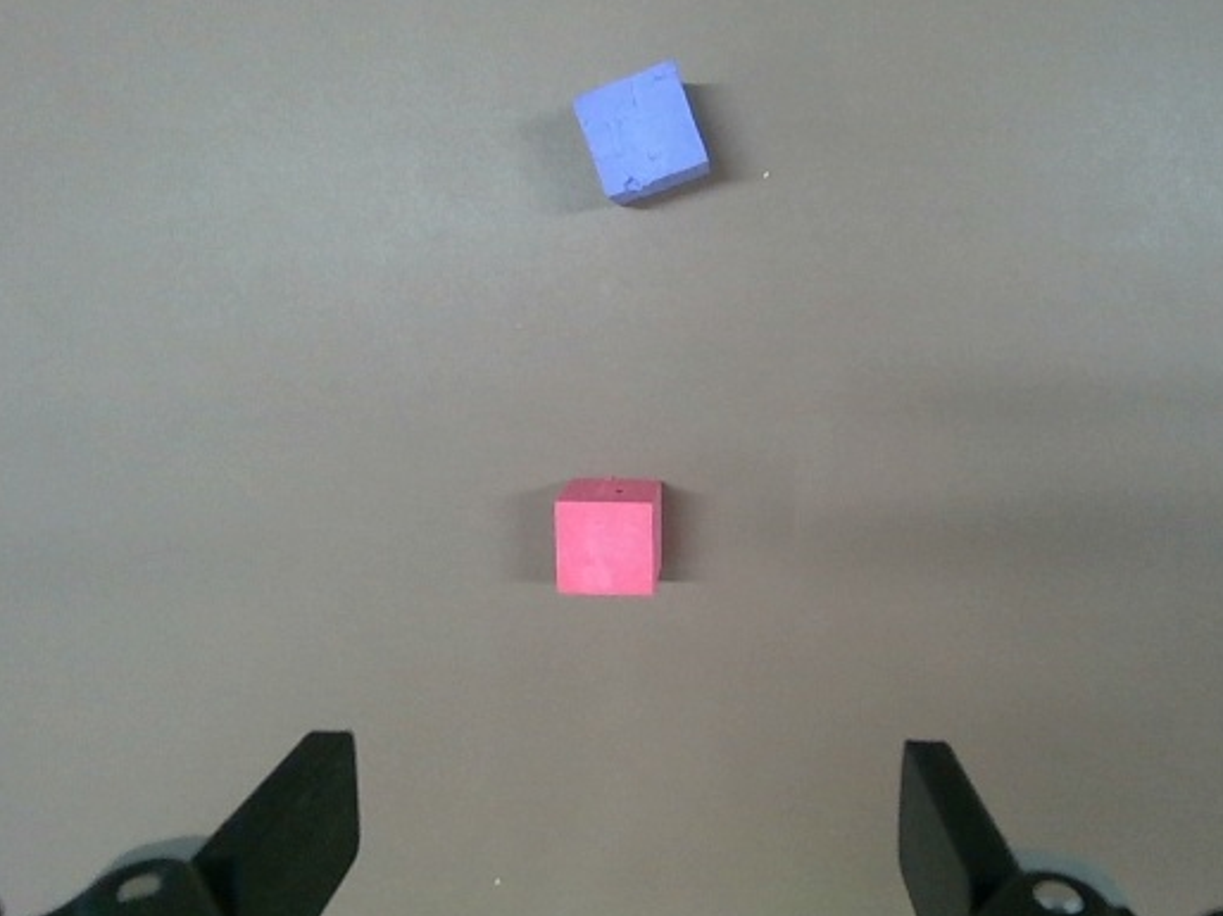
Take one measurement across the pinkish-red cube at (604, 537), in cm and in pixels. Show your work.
Physical size ≈ 6.5 cm
Edges: (555, 537), (662, 537)
Apparent size = 662 - 555 = 107 px
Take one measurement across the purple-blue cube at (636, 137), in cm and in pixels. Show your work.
Physical size ≈ 6.1 cm
Edges: (591, 154), (694, 117)
Apparent size = sqrt((694 - 591)^2 + (154 - 117)^2) = 109 px
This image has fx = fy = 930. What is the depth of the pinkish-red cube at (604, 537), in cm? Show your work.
Depth = focal length * physical size / apparent size = 930 * 6.5 / 107 = 56.5 cm
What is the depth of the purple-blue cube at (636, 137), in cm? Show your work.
Depth = focal length * physical size / apparent size = 930 * 6.1 / 109 = 52.0 cm
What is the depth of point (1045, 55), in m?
0.553
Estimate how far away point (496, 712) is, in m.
0.648
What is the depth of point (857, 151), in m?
0.569
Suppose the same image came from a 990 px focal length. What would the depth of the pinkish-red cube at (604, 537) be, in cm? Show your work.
Depth = focal length * physical size / apparent size = 990 * 6.5 / 107 = 60.1 cm
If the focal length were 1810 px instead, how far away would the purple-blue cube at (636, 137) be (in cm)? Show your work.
Depth = focal length * physical size / apparent size = 1810 * 6.1 / 109 = 101.3 cm
